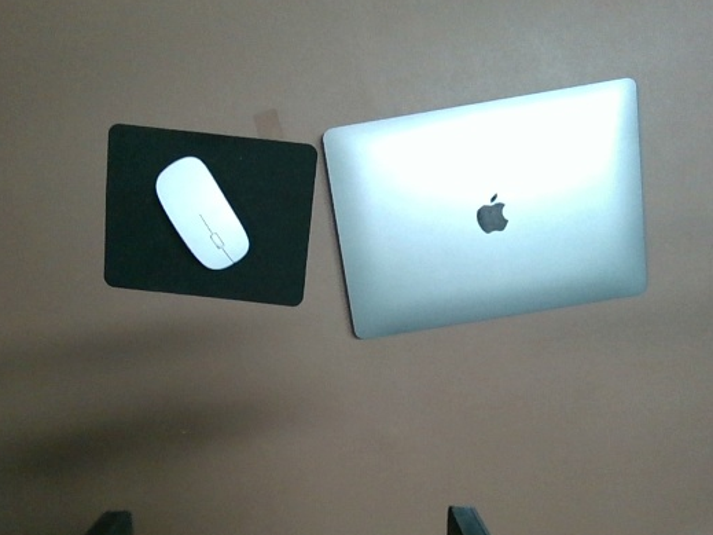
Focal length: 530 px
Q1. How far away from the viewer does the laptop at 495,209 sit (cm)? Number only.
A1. 52.6

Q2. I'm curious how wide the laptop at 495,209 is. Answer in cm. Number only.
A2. 21.0

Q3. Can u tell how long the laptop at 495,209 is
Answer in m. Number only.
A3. 0.303

